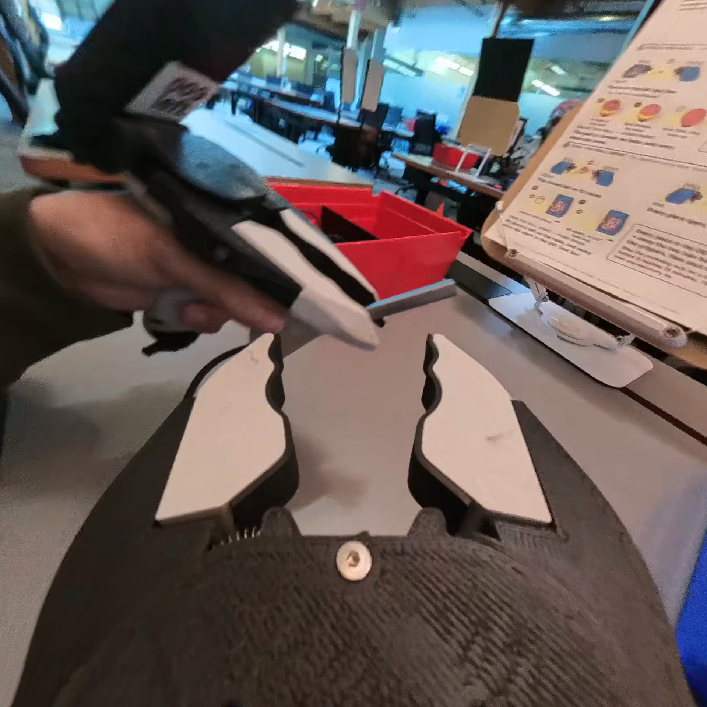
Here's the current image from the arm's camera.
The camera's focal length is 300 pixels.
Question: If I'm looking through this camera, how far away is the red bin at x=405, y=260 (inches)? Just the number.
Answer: 16

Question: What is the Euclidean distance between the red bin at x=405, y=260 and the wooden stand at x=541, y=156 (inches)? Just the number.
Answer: 10

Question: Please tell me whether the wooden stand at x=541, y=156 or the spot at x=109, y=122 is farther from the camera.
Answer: wooden stand at x=541, y=156

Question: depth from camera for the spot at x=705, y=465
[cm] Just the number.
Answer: 31

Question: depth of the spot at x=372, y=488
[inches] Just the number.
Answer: 9

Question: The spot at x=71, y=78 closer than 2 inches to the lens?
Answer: No

